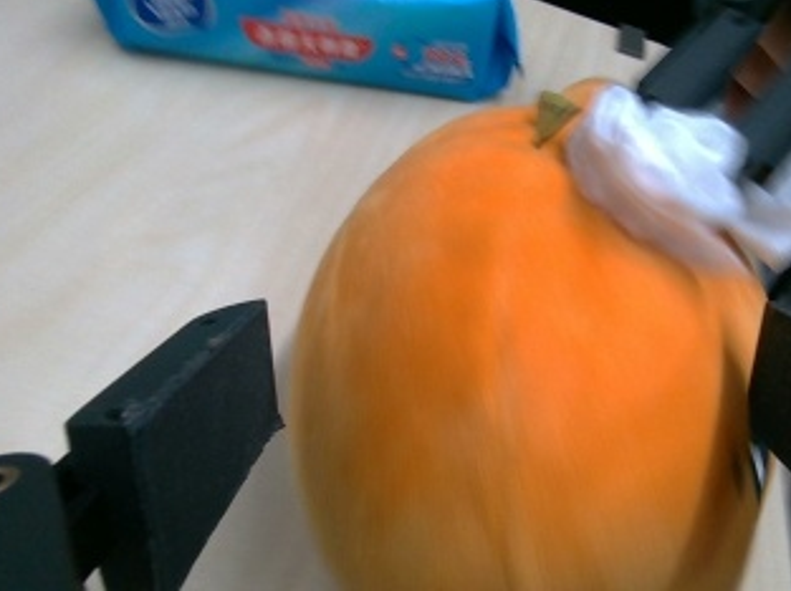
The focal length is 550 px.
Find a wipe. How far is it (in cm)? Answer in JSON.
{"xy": [653, 155], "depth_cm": 9.8}
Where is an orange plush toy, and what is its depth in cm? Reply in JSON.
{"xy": [524, 354], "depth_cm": 9.1}
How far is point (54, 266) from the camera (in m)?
0.188
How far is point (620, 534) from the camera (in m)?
0.088
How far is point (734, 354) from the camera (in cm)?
9.3
